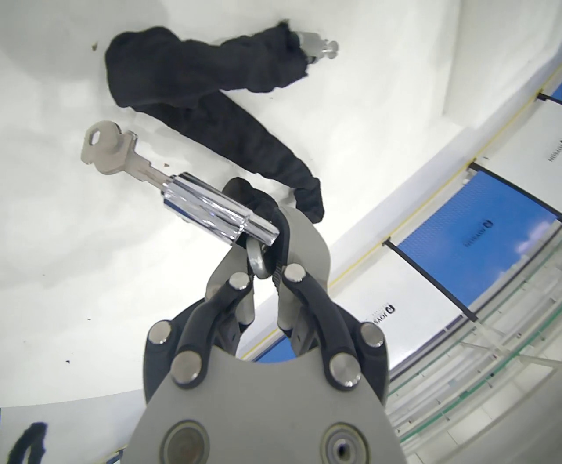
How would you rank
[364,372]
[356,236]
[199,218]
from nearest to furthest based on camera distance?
[364,372] → [199,218] → [356,236]

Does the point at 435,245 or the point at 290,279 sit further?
the point at 435,245

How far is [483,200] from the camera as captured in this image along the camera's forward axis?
7.346ft

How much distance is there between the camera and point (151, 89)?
0.336 ft

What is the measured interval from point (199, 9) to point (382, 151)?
245 mm

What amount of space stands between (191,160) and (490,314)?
5.234 meters

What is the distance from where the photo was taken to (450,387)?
3.427m

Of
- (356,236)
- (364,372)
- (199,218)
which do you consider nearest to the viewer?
(364,372)

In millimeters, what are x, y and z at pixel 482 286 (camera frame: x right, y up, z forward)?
(1984, -599, 1992)

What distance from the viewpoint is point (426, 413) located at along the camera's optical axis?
11.321 ft

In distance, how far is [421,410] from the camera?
3511 mm

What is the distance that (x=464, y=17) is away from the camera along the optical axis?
182mm

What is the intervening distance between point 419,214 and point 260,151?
289.5 cm

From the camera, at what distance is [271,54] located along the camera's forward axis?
12.3 centimetres

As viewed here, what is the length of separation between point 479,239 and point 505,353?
2743 mm

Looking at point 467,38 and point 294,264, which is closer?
point 294,264

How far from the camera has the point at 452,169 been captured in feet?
7.416

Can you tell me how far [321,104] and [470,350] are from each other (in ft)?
17.172

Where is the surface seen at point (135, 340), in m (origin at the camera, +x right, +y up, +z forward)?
(-0.190, -0.150, 0.267)

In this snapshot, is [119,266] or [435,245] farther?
[435,245]

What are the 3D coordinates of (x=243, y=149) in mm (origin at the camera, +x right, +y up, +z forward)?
(-26, 54, 150)

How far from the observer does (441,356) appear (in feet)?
12.175

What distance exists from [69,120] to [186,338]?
12.5 centimetres
